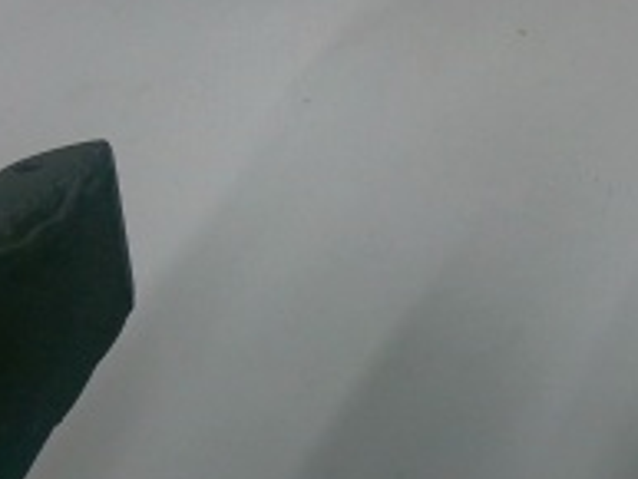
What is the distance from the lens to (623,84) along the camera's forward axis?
0.480 ft

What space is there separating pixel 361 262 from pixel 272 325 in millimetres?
21

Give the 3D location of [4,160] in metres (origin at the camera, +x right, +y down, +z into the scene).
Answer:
(-0.074, -0.019, 0.180)

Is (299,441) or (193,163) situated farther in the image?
(193,163)

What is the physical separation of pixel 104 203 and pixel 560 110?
0.101m

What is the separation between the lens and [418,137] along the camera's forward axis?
6.03 inches

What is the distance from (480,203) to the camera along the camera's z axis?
14.2cm

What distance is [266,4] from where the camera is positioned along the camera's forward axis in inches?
7.24

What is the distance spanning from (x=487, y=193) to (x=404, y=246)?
2.0 cm

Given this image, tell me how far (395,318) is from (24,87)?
0.117 meters

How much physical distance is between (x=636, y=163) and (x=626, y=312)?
0.032 metres

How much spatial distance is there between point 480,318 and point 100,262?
0.236 ft

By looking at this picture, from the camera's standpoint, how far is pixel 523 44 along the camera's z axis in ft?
0.519

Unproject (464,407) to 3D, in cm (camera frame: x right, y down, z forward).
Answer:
(2.6, 2.9, 12.4)

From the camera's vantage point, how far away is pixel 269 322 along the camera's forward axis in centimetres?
14.1

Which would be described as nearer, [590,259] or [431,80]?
[590,259]

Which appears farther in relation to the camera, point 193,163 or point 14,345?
point 193,163

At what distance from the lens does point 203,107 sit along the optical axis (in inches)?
6.78

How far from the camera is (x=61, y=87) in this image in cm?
18.7

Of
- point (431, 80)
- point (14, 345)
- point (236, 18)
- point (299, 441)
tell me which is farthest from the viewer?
point (236, 18)

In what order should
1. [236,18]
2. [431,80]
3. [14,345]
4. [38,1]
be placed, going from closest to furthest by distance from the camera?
[14,345], [431,80], [236,18], [38,1]

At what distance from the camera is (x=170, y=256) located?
6.08 inches

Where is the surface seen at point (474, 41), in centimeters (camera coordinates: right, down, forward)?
(3.6, -4.6, 16.2)
